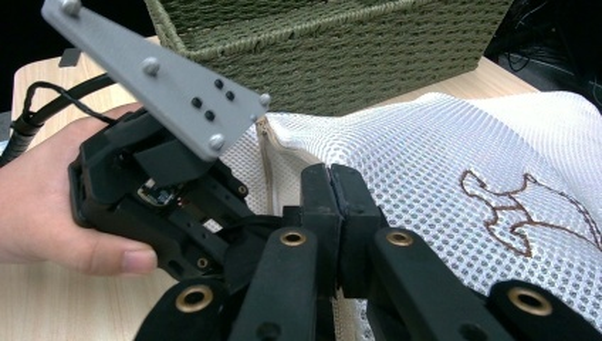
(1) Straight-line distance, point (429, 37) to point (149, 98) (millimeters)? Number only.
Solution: 318
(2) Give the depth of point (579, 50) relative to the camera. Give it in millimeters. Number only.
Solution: 1401
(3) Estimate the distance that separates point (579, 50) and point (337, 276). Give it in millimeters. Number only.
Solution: 1914
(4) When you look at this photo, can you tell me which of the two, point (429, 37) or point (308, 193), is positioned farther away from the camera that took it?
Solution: point (429, 37)
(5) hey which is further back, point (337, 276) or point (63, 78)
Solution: point (63, 78)
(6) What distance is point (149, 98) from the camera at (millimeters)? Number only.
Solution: 106
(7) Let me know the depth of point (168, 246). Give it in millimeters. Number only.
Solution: 148
